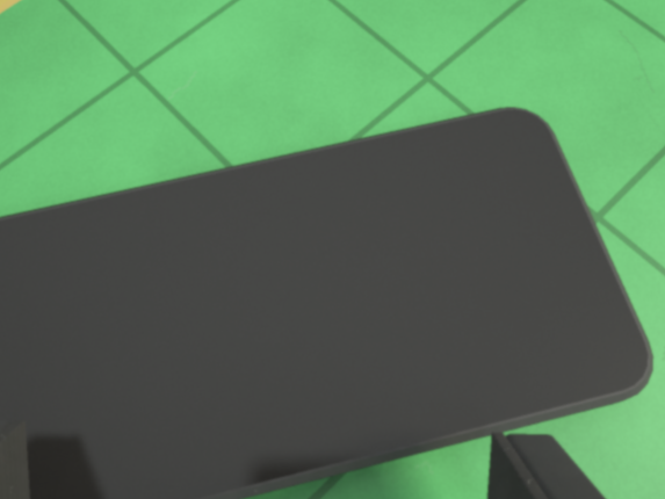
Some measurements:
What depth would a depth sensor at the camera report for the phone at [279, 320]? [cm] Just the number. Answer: 13.3
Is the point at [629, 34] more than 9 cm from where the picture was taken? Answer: yes
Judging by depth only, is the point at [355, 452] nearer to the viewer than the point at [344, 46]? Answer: yes
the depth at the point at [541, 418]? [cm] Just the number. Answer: 12.7
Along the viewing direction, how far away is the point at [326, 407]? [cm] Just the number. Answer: 12.6
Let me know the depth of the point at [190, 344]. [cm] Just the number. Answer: 13.0
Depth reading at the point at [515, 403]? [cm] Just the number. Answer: 12.7
